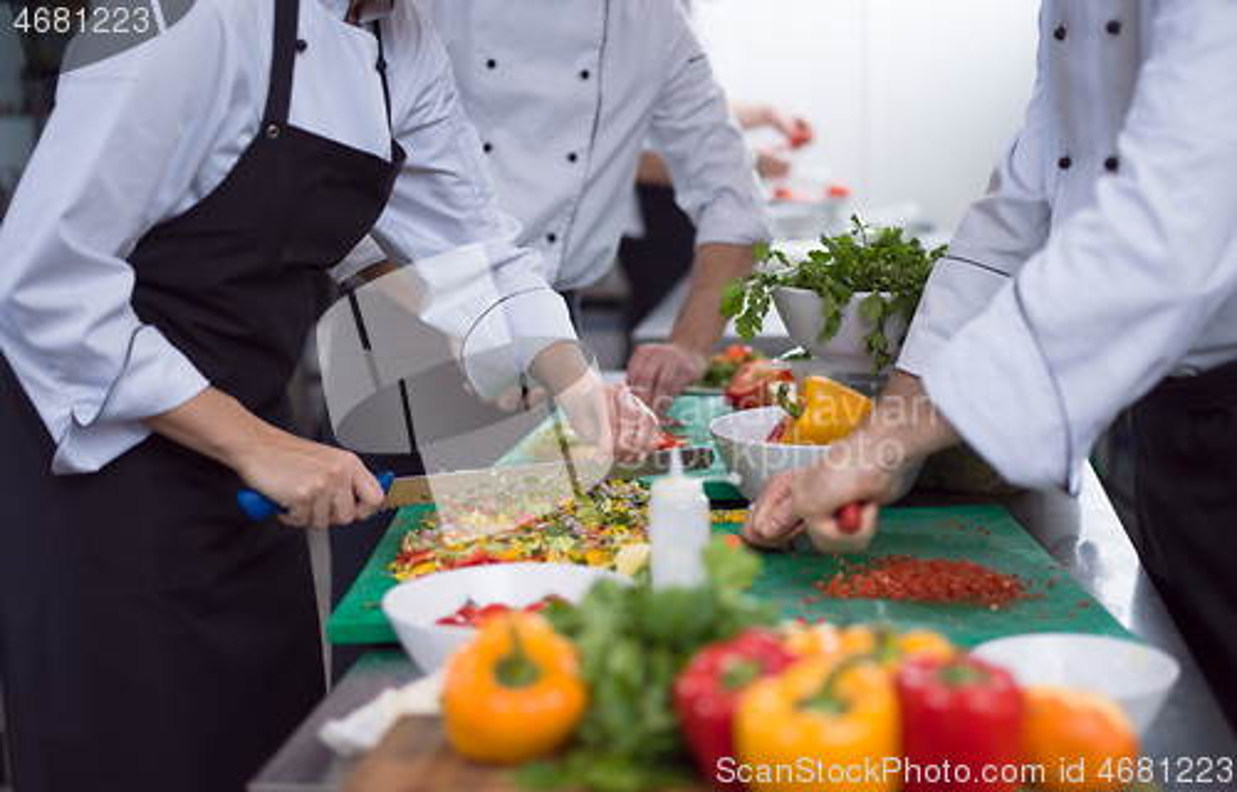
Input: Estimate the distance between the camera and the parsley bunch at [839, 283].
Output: 141.9 cm.
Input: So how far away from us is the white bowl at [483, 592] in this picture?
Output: 104.6 cm.
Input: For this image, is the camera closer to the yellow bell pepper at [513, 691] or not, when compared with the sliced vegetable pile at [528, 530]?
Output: Yes.
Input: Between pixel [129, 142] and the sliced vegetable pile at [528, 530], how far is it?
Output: 41.9 cm.
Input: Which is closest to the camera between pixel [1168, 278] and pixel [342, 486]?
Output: Pixel [1168, 278].
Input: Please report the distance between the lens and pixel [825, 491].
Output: 104.3 cm.
